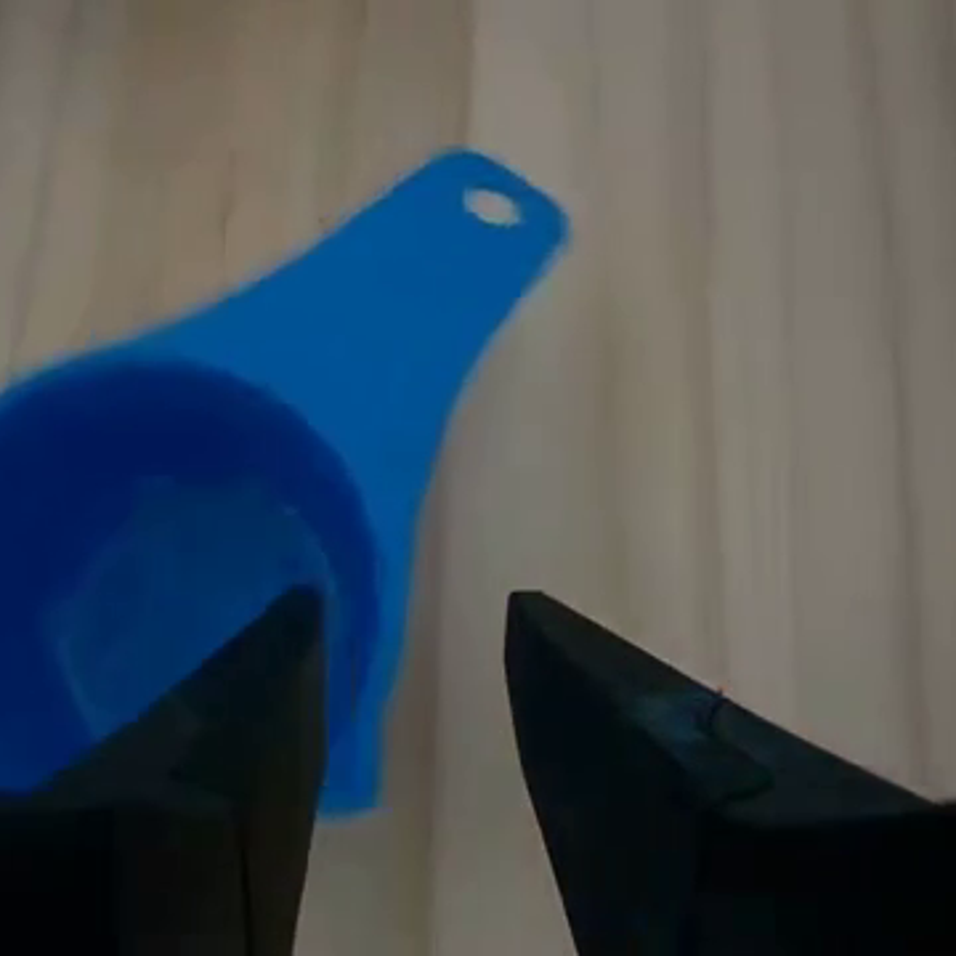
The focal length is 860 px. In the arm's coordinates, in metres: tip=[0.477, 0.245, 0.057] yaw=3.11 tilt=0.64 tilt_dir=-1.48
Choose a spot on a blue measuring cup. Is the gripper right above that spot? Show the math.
Blue measuring cup: at (187, 474)
Where the gripper would land: (437, 670)
Gap right in the image ≈ -0.045 m
Gap up in the image ≈ 0.035 m
Image right, in the arm's axes = (cos(yaw), sin(yaw)) = (cos(3.11), sin(3.11)) = (-1.000, 0.032)
Image up, in the arm's axes = (-sin(yaw), cos(yaw)) = (-0.032, -1.000)
Move = gap right × image right + gap up × image up = -0.045 × (-1.000, 0.032) + 0.035 × (-0.032, -1.000) = (0.044, -0.036) m
New position = tip + move = (0.477, 0.245) + (0.044, -0.036) = (0.521, 0.209) m
Distance to move = √(0.044² + (-0.036)²) = 0.057 m
Lined up (within 0.02 m)? 0.057 ≥ 0.02, so no
